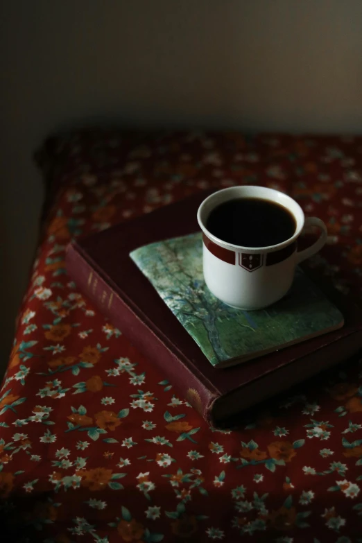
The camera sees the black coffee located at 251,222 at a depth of 70.6 centimetres.
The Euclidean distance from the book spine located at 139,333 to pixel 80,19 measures 38.3 centimetres.
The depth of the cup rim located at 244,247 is 66.3 centimetres.
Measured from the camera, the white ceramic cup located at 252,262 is 67.2 centimetres away.
